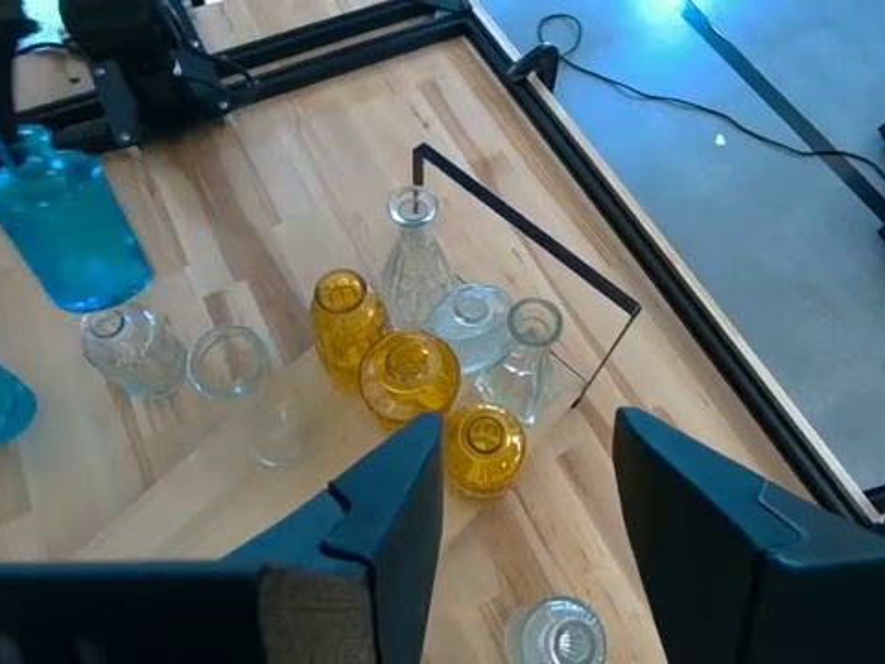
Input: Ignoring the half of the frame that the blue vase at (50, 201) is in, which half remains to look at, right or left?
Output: right
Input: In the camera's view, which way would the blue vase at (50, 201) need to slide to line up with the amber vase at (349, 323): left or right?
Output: right
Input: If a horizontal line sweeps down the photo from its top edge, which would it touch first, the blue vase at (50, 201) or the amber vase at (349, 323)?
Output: the blue vase
